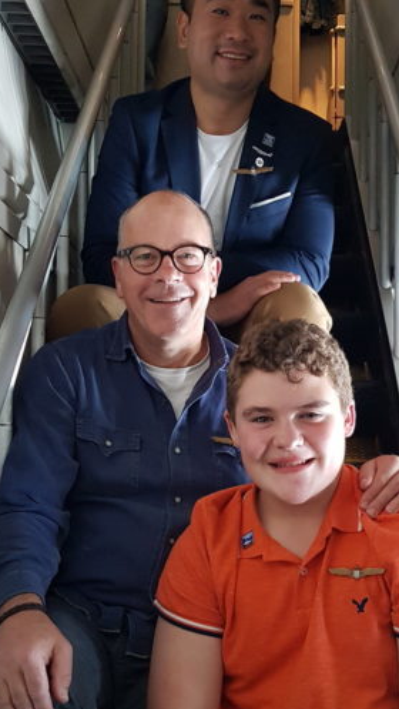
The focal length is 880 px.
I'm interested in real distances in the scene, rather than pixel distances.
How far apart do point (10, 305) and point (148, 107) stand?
3.33ft

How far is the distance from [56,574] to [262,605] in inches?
15.5

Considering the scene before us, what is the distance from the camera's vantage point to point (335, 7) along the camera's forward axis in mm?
4554

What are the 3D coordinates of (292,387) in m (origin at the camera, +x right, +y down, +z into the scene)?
(0.12, 0.04, 1.17)

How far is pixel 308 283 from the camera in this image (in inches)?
85.3

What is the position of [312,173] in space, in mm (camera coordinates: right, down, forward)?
(293, -465, 2314)

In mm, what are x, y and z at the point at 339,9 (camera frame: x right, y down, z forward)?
(713, -1741, 4605)

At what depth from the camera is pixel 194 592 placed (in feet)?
3.83

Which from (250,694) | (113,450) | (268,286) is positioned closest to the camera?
(250,694)

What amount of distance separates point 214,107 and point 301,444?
1402mm

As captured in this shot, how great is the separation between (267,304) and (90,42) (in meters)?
1.27

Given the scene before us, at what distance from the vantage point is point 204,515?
1.25m

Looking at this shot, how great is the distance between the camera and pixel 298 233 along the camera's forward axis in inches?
86.8

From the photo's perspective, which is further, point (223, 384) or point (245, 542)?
point (223, 384)

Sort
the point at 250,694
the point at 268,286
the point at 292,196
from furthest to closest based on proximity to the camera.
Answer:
the point at 292,196
the point at 268,286
the point at 250,694

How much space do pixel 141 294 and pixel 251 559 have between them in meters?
0.53

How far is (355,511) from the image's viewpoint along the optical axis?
1.18m

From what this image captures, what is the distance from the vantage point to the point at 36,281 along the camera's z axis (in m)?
1.58

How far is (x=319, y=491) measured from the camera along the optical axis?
1185 millimetres

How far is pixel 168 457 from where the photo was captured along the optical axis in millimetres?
1447

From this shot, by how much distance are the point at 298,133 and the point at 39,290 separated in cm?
104

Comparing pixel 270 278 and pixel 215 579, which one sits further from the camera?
pixel 270 278

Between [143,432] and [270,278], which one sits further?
[270,278]
